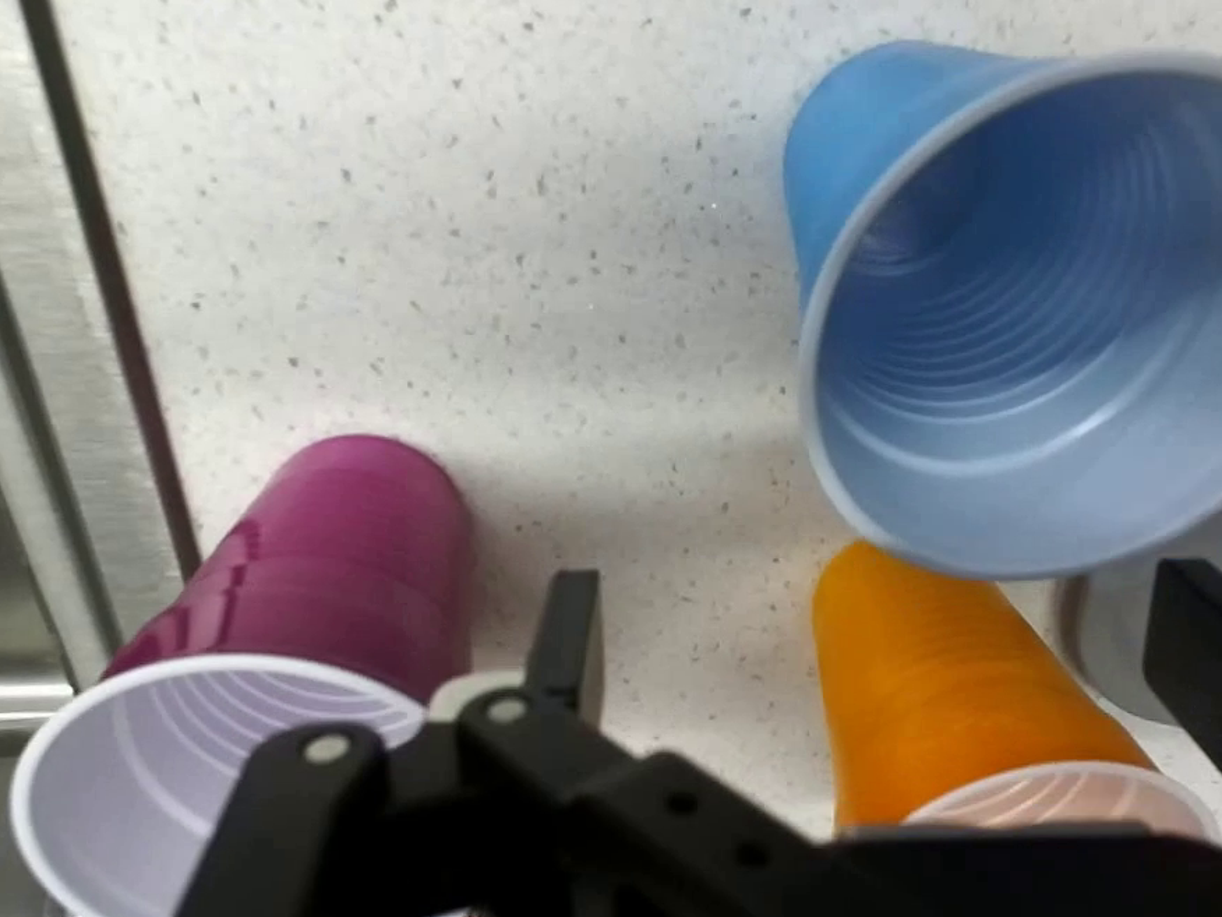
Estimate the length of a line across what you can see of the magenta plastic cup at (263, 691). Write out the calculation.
Real size ≈ 13.4 cm
Edges: (66, 906), (454, 484)
Size in the image = √((454 - 66)² + (906 - 484)²) = 573 px
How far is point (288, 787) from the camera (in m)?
0.099
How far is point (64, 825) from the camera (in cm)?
20.4
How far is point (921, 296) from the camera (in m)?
0.261
